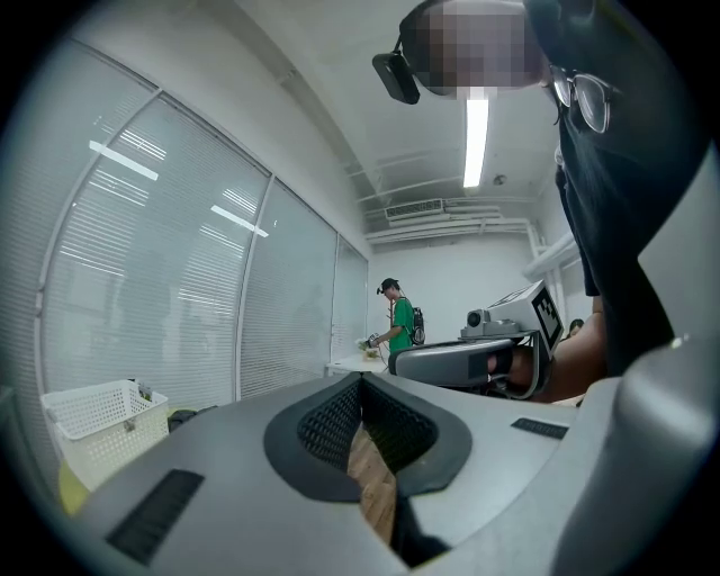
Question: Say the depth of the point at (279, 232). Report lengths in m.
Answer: 1.29 m

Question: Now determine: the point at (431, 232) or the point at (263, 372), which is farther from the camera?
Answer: The point at (431, 232)

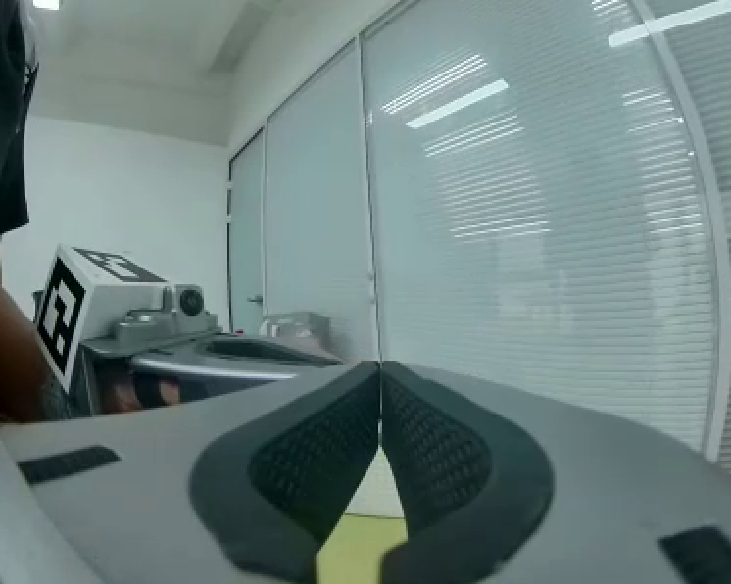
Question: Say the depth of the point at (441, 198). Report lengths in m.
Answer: 0.94 m

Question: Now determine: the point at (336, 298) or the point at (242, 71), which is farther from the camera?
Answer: The point at (242, 71)

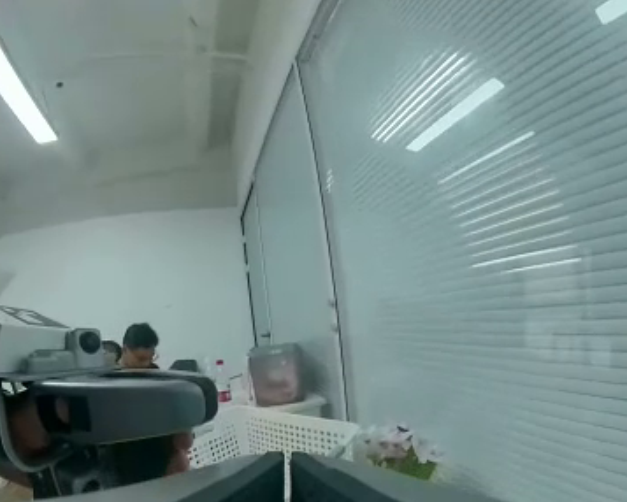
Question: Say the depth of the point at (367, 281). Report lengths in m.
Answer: 0.82 m

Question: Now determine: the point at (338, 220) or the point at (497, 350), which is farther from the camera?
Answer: The point at (338, 220)

